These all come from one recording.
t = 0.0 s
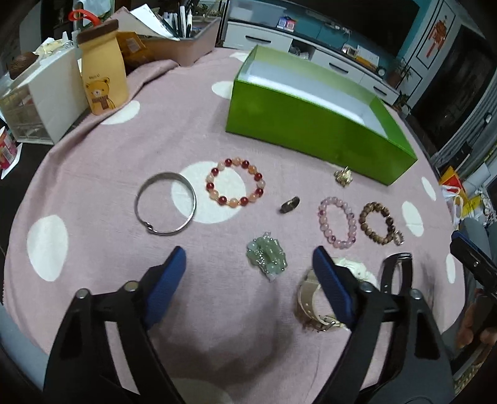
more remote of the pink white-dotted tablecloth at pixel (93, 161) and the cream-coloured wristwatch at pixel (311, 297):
The pink white-dotted tablecloth
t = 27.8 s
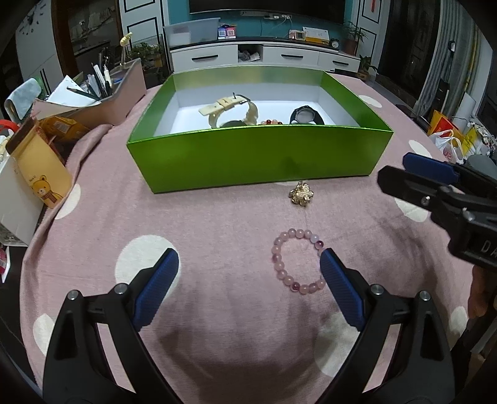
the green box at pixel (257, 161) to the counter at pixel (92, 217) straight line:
0.208 metres
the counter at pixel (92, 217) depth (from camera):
0.175 metres
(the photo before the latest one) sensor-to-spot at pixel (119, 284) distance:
0.115 metres
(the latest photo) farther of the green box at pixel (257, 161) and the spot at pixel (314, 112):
The spot at pixel (314, 112)
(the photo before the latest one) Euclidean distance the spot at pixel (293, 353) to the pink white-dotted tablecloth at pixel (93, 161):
0.277 metres
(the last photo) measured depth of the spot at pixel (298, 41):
1.392 metres
